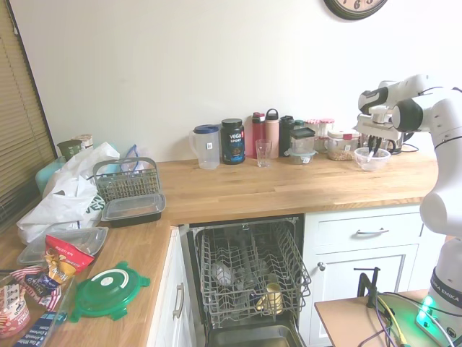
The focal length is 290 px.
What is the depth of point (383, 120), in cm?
128.9
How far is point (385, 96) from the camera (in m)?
1.033
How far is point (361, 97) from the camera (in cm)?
121.6
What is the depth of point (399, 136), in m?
1.288
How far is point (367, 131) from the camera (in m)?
1.377
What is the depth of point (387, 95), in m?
1.025
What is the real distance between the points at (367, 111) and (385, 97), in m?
0.177
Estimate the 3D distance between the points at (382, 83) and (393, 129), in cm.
21.4
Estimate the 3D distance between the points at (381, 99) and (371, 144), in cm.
38.8
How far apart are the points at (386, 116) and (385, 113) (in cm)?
8.8
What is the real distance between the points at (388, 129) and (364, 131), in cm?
10.7
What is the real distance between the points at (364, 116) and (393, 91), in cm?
37.1
